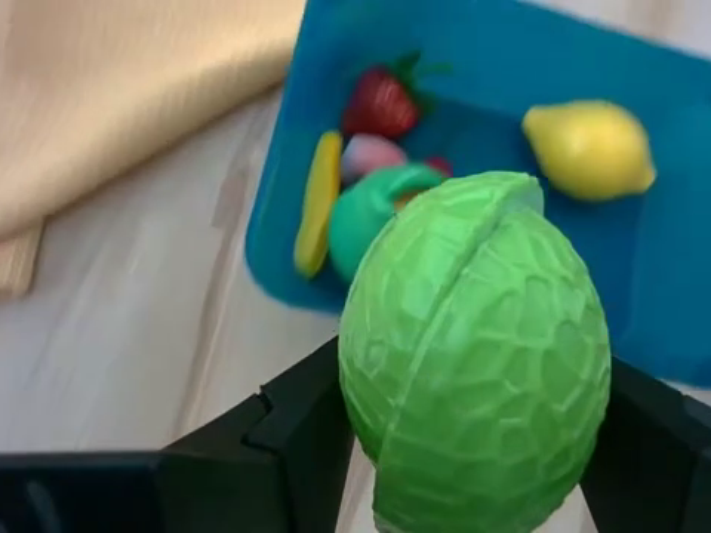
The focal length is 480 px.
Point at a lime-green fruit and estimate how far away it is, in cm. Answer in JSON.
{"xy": [473, 351], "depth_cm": 6.2}
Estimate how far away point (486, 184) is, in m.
0.075
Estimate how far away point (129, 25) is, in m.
0.234
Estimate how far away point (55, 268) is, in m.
0.226
